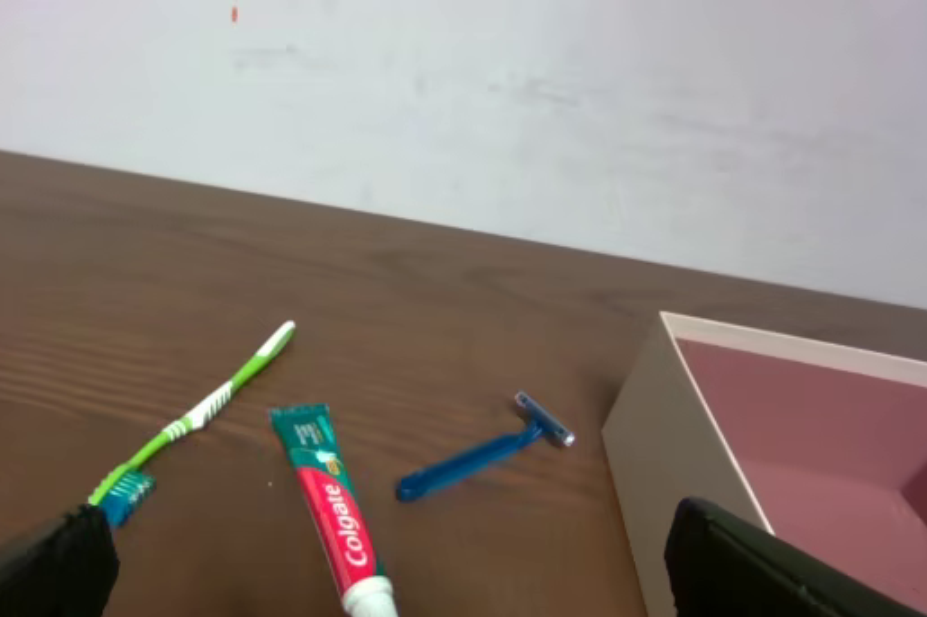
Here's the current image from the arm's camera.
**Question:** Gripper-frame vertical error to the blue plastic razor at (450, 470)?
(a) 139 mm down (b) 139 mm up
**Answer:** a

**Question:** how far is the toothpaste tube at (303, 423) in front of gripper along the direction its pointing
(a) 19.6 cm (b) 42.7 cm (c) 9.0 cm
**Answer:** a

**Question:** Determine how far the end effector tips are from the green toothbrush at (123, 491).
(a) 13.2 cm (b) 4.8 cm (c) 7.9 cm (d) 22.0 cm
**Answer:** d

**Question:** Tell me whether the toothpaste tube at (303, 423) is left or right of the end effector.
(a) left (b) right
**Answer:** a

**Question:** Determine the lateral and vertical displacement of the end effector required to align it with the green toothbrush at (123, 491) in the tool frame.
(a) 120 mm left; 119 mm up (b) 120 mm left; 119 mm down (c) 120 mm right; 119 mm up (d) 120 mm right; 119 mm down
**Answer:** b

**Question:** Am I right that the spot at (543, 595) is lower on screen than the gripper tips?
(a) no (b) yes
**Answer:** b

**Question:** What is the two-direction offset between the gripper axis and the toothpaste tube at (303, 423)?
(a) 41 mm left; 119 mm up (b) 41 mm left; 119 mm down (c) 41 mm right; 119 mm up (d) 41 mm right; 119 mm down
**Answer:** b

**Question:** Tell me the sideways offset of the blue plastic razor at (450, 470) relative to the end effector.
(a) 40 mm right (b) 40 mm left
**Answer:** a

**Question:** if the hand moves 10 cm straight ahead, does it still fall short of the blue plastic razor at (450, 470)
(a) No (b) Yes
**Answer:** b

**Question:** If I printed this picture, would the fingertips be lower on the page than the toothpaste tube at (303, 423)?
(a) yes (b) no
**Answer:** a

